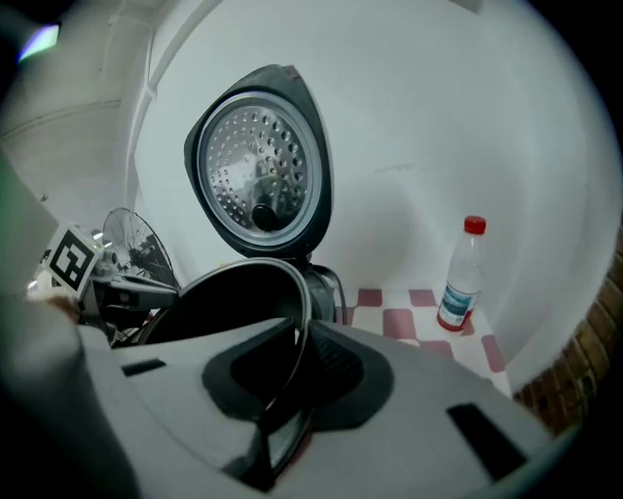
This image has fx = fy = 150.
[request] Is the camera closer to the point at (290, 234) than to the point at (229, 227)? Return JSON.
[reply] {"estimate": true}
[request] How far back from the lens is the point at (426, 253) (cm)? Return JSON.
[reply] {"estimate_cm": 28.6}
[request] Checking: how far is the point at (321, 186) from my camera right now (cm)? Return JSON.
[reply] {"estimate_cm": 15.8}
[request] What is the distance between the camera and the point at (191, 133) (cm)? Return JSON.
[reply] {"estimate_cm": 16.9}
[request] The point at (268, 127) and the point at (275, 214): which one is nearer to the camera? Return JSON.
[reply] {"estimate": "point at (268, 127)"}
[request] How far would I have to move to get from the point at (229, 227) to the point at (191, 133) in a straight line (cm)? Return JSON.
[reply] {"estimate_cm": 18.4}
